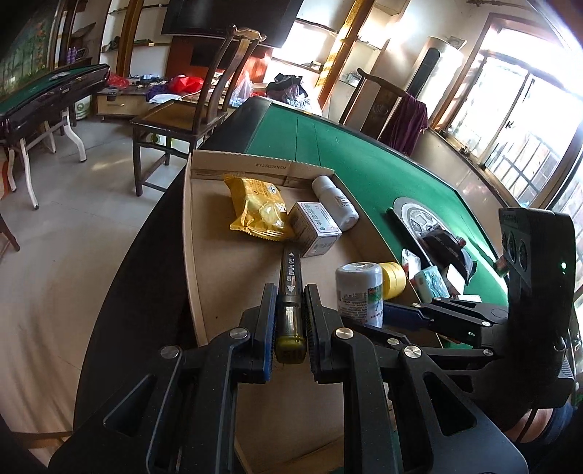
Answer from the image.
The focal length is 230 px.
Prompt: What is the camera-relative position of the yellow cracker packet, in meters, with the axes x right, y down, z forward?
Response: (-0.028, -0.031, 0.212)

